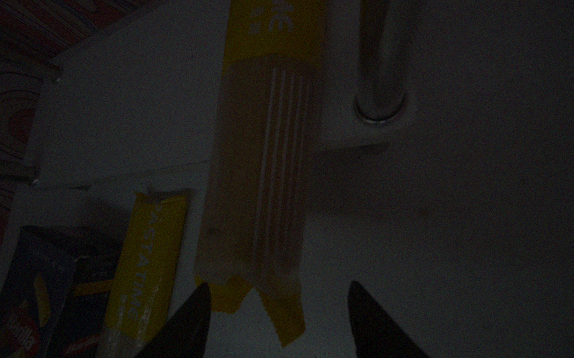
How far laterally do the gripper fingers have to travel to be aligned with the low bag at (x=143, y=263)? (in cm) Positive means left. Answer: +15
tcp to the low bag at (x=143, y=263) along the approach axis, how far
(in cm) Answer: 10
